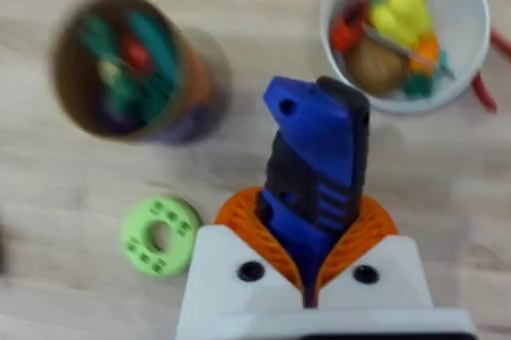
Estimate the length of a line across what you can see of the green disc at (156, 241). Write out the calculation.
True size ≈ 9.0 cm
Edge pixels: (149, 274), (167, 197)
Size in pixels = √((167 − 149)² + (274 − 197)²) = 79 px
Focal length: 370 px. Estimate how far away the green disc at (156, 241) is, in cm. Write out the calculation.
Distance from the camera = focal length × true size / size in pixels = 370 × 9.0 / 79 = 42.2 cm
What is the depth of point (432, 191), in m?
0.40
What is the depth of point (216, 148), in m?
0.43
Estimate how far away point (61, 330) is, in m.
0.44
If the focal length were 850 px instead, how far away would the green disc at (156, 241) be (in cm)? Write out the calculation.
Distance from the camera = focal length × true size / size in pixels = 850 × 9.0 / 79 = 96.8 cm
